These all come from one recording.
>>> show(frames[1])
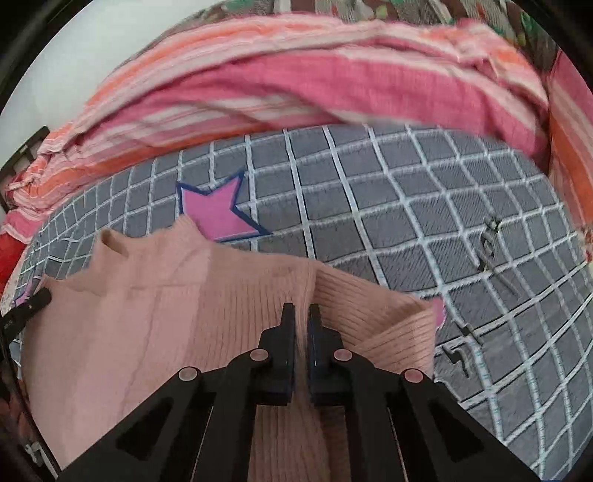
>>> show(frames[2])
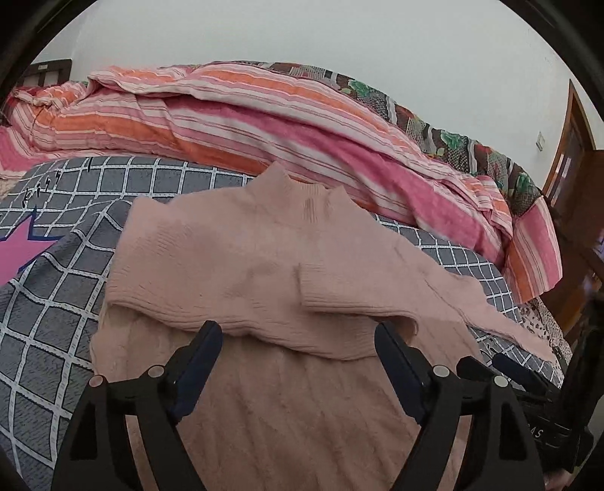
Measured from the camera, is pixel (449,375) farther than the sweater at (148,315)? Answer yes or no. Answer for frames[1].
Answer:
no
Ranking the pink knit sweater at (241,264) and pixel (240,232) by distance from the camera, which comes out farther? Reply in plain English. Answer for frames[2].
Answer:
Pixel (240,232) lies farther out.
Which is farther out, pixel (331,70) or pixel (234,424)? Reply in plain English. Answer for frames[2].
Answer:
I think pixel (331,70).
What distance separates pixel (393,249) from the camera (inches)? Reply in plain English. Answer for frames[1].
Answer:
6.1 inches or so.
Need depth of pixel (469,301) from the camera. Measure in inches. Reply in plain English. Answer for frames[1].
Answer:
4.7 inches, roughly.
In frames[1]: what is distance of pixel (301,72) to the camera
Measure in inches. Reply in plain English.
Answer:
The depth is 7.6 inches.
